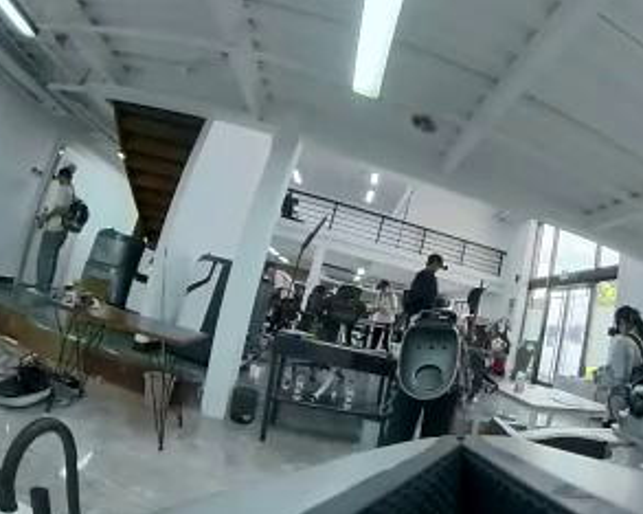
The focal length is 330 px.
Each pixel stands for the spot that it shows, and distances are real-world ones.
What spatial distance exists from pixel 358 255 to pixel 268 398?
2522 millimetres

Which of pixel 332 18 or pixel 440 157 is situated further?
pixel 440 157

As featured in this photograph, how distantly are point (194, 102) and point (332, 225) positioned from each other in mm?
2362

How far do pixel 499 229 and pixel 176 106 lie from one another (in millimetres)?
4330

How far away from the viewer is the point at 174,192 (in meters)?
4.826

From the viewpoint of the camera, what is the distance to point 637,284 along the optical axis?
3317mm

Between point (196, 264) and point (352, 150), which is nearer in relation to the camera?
point (352, 150)

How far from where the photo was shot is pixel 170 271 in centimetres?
352.2

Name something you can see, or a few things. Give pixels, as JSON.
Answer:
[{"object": "faucet", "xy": [73, 493]}]

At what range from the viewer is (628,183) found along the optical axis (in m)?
2.157

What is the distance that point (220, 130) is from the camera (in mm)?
3740

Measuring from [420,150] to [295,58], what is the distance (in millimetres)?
1489

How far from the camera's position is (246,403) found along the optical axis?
2.965m

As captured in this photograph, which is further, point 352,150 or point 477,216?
point 477,216

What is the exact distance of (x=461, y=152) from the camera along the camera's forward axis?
2.778m

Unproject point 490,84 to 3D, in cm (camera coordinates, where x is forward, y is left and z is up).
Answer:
(201.6, -110.5, 127.9)

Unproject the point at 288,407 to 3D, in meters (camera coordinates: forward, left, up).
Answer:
(3.478, 0.417, -1.567)

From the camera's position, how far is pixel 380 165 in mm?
3281
